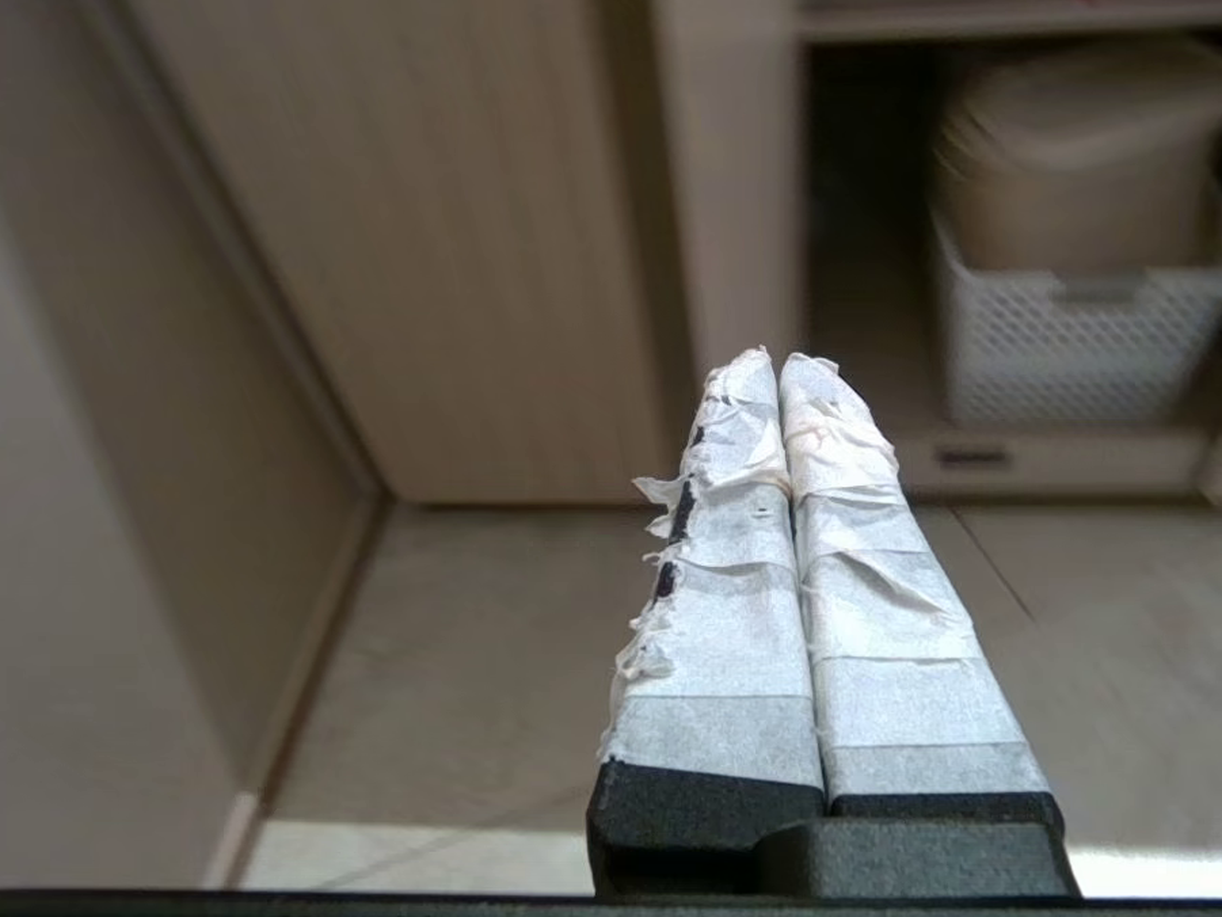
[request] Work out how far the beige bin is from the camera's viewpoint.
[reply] Close to 0.714 m.
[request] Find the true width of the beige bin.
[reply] Something like 0.230 m.
